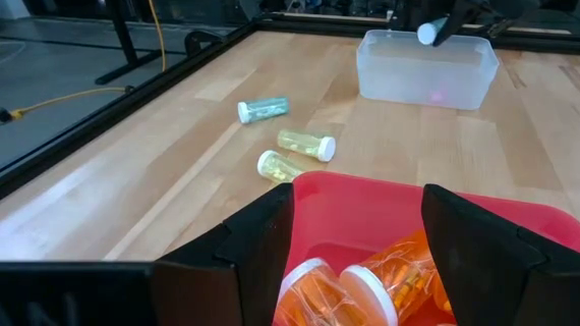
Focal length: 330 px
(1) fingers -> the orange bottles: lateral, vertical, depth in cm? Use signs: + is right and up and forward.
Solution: [2.1, -8.4, 6.0]
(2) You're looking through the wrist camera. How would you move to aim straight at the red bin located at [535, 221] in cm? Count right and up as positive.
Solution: [12.3, -6.2]
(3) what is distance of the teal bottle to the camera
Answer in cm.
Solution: 42.5
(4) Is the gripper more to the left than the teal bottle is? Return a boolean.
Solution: False
